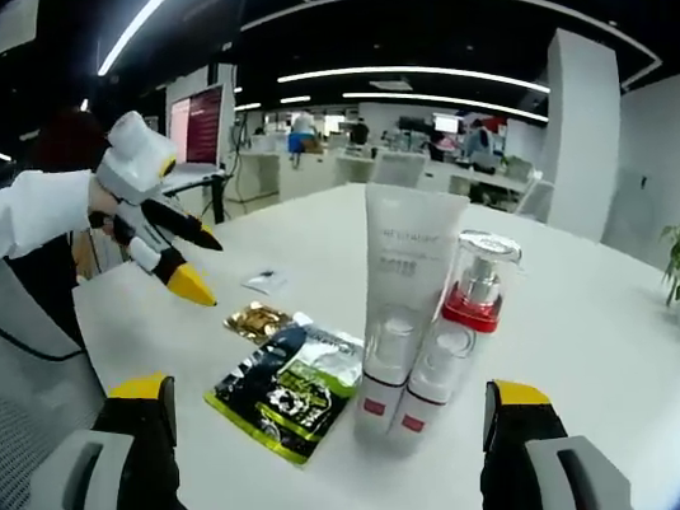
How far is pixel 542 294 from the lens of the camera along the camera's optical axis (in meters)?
0.39

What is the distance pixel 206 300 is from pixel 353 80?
19.054 ft

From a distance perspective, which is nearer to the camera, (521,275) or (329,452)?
(329,452)

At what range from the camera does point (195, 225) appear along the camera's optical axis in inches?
10.99

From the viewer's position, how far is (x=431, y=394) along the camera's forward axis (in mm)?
133

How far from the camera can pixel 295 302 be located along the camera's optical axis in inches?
14.29

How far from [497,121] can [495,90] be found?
0.64 metres

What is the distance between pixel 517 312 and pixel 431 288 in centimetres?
29.8

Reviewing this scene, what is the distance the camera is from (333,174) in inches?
104.29

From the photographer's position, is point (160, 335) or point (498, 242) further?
point (160, 335)

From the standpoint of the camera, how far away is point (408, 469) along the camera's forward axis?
15.5 cm

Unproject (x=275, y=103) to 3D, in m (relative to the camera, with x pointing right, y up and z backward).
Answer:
(-1.335, 3.188, -4.879)

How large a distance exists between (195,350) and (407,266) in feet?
0.82

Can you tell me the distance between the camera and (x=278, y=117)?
5.03 m

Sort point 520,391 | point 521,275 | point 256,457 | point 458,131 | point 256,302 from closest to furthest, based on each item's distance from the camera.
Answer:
1. point 520,391
2. point 256,457
3. point 256,302
4. point 521,275
5. point 458,131

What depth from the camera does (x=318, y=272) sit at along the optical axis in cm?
44.0

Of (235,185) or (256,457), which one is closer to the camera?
(256,457)

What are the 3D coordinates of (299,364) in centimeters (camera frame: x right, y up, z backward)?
(-4.1, -11.1, -25.5)

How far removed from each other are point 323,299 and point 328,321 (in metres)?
0.05

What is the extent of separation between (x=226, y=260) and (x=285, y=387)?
1.027ft

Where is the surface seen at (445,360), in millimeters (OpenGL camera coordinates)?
(56, -55, -126)

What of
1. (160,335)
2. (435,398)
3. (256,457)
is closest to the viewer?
(435,398)

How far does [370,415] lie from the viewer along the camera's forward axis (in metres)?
0.17
